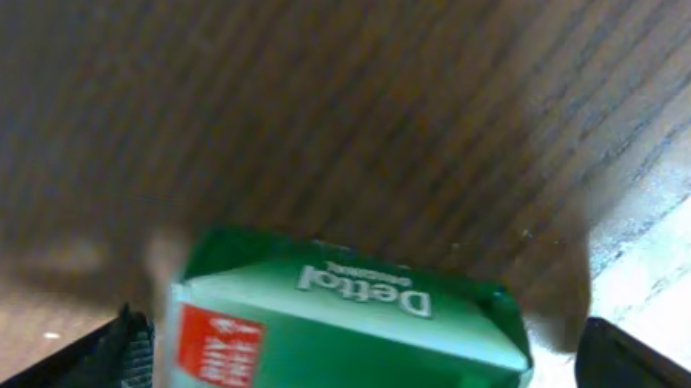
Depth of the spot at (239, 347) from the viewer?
Roughly 0.075 meters.
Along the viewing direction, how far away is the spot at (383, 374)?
Roughly 0.073 meters.
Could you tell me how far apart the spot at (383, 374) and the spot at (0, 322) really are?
Roughly 0.089 meters.
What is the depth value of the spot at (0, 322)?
Roughly 0.112 meters.
